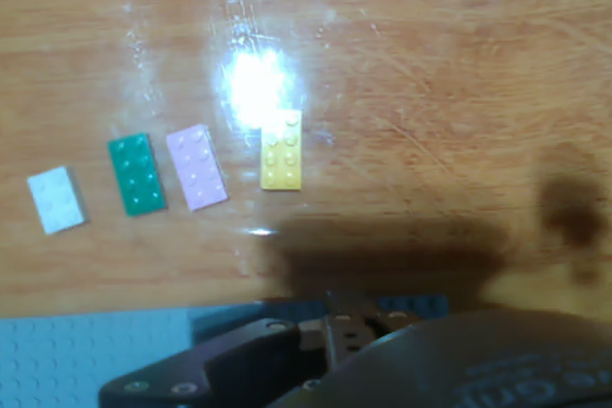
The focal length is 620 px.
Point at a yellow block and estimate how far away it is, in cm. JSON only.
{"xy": [282, 126], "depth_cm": 25.1}
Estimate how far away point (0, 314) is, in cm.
26.2
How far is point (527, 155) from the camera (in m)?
0.256
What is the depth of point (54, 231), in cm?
25.4
